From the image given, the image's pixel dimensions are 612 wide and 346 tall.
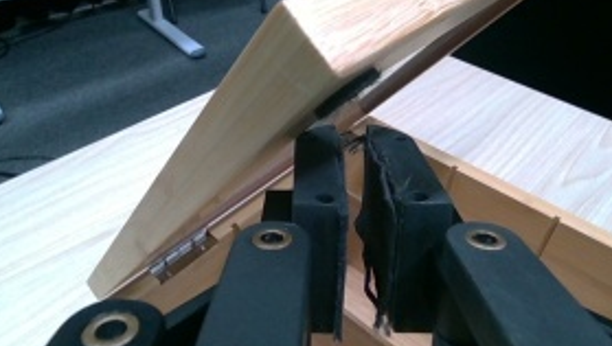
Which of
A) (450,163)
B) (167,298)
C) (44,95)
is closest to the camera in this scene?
(167,298)

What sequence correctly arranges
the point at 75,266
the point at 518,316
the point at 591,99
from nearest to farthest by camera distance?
the point at 518,316
the point at 75,266
the point at 591,99

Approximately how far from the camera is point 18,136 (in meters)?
1.436

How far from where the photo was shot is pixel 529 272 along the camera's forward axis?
0.211 ft

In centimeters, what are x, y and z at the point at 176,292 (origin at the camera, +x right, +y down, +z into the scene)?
(-7.0, 6.5, 26.4)

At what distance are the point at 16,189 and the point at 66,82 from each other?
1.448 meters

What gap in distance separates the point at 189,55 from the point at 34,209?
5.044ft

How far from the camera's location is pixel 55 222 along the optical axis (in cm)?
38.0

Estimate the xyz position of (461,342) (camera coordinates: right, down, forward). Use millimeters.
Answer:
(23, 25, 73)

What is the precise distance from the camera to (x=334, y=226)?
0.077 meters

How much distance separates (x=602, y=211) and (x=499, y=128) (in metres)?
0.128

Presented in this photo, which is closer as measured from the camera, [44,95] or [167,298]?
[167,298]

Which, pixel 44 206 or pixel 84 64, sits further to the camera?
pixel 84 64

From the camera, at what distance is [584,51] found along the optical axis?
88.0cm

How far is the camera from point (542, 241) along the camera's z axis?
0.996 ft

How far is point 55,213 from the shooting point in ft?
1.268

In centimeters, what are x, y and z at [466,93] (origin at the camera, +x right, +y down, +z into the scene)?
(18.3, -9.2, 53.8)

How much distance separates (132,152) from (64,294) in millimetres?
156

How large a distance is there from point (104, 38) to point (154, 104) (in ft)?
1.905

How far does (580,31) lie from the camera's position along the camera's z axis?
0.869 meters

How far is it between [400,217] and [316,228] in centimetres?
1.3

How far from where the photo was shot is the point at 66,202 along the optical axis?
395 millimetres

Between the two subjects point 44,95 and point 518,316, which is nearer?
point 518,316
